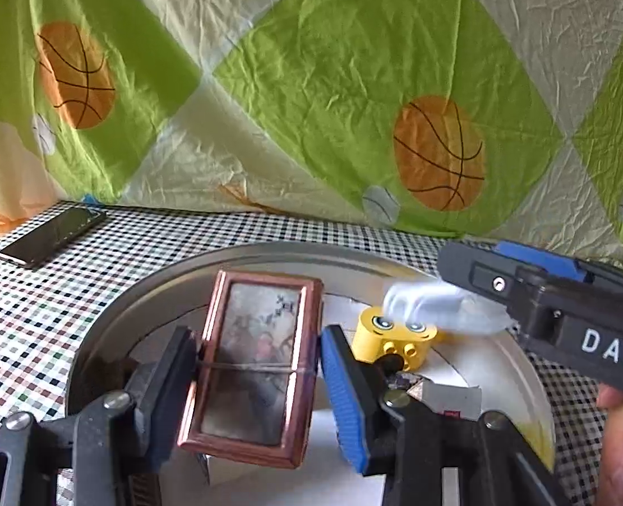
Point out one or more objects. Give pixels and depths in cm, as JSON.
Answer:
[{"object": "round silver metal tray", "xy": [133, 307], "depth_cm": 20.2}, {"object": "picture lid", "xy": [253, 366], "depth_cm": 11.2}]

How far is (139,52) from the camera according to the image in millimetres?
350

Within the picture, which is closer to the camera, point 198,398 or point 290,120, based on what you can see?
point 198,398

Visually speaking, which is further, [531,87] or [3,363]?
[531,87]

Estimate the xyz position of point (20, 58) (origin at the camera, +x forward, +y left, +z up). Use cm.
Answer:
(30.9, 42.0, 29.8)

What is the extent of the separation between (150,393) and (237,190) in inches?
16.36

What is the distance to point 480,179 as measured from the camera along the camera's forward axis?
0.455 m

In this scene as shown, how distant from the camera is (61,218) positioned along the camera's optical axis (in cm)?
38.4

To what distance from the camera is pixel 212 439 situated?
3.79 inches

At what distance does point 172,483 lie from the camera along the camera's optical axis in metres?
0.142

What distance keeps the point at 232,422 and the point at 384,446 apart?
2.13 inches

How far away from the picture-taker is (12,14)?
0.876 ft

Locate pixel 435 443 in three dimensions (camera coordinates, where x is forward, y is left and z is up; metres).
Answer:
(0.064, -0.029, -0.041)

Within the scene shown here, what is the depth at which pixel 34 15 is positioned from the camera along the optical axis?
0.899ft

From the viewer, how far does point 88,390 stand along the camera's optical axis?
140 mm

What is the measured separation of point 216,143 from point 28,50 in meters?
0.337

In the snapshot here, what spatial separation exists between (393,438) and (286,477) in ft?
0.414

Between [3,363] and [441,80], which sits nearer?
[3,363]
